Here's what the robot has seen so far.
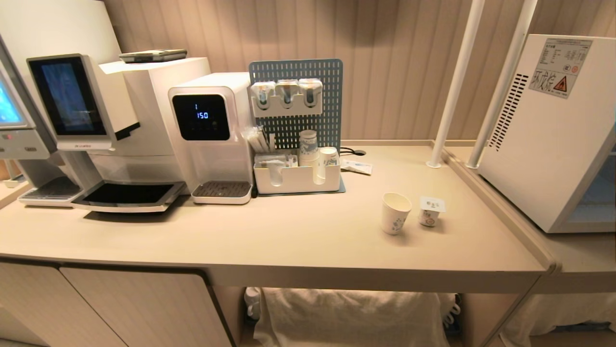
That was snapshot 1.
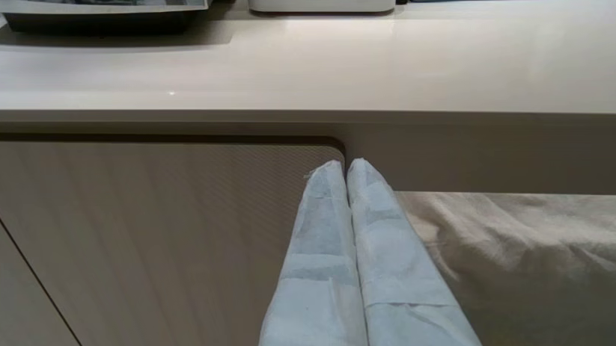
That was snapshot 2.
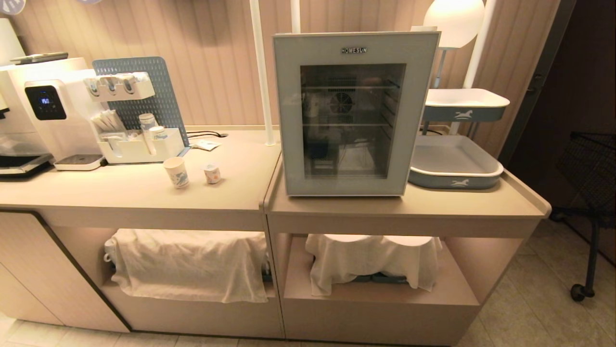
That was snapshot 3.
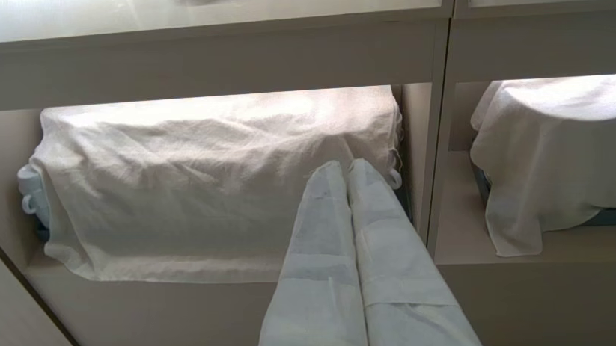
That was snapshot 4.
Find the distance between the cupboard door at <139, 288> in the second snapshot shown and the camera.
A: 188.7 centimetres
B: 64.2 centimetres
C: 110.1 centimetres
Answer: B
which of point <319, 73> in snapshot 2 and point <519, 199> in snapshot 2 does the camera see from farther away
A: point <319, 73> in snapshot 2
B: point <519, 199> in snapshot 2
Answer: B
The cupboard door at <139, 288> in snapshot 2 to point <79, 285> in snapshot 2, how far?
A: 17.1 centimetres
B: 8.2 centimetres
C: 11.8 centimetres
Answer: B
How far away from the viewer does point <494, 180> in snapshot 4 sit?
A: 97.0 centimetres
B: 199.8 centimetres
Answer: A
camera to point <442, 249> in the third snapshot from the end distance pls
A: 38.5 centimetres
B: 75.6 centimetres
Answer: B
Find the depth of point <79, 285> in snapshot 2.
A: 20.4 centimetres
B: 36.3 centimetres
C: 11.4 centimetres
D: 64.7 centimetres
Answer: D
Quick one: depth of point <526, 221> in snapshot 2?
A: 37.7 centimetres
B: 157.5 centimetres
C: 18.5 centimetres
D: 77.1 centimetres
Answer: D
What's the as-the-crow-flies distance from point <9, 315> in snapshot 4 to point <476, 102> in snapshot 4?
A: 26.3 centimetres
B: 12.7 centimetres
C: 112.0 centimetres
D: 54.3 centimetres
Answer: C
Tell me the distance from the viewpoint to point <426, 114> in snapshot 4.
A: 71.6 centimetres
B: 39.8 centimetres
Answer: A
